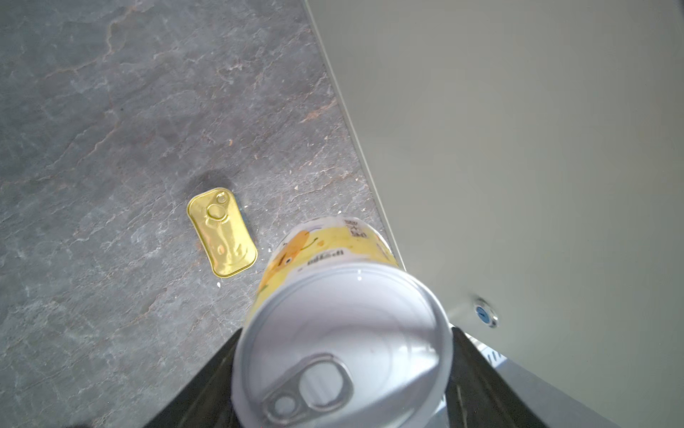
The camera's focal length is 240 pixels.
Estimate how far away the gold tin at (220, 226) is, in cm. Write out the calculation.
Physical span ≈ 10.1 cm
Endpoints: (205, 192), (240, 271)
Span in the image = √((240 − 205)² + (271 − 192)²) = 86 px
Distance from the camera = focal length × physical span / span in the image = 240 × 10.1 / 86 = 28.2 cm
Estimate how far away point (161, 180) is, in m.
0.324
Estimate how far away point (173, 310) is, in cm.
31.8
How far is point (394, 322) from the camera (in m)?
0.076
